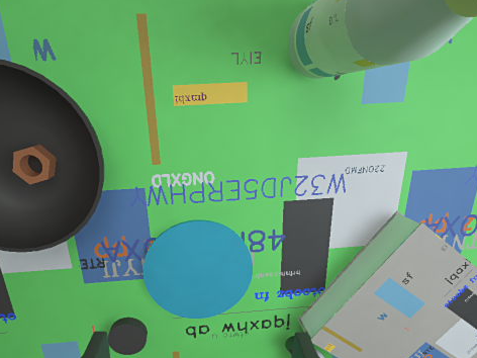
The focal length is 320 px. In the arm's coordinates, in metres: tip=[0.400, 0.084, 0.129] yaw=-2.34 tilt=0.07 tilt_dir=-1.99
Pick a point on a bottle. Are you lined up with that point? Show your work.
Bottle: at (390, 21)
Going straight down, the gripper lands at: (192, 244)
Error right in the picture ≈ 0.080 m
Error up in the picture ≈ 0.153 m
Picture right, in the arm's axes = (cos(yaw), sin(yaw)) = (cos(-2.34), sin(-2.34)) = (-0.696, -0.718)
Picture up, in the arm's axes = (-sin(yaw), cos(yaw)) = (0.718, -0.696)
Move = error right × picture right + error up × picture up = 0.080 × (-0.696, -0.718) + 0.153 × (0.718, -0.696) = (0.054, -0.164) m
Goal = tip + move = (0.400, 0.084) + (0.054, -0.164) = (0.454, -0.080) m
Length of the move = √(0.054² + (-0.164)²) = 0.173 m
Lined up (within 0.02 m)? 0.173 ≥ 0.02, so no
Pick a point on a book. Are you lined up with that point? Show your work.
Book: at (419, 319)
Going straight down, the gripper lands at: (192, 244)
Error right in the picture ≈ 0.212 m
Error up in the picture ≈ -0.069 m
Picture right, in the arm's axes = (cos(yaw), sin(yaw)) = (cos(-2.34), sin(-2.34)) = (-0.696, -0.718)
Picture up, in the arm's axes = (-sin(yaw), cos(yaw)) = (0.718, -0.696)
Move = error right × picture right + error up × picture up = 0.212 × (-0.696, -0.718) + (-0.069) × (0.718, -0.696) = (-0.197, -0.104) m
Goal = tip + move = (0.400, 0.084) + (-0.197, -0.104) = (0.203, -0.020) m
Length of the move = √((-0.197)² + (-0.104)²) = 0.223 m
Lined up (within 0.02 m)? 0.223 ≥ 0.02, so no
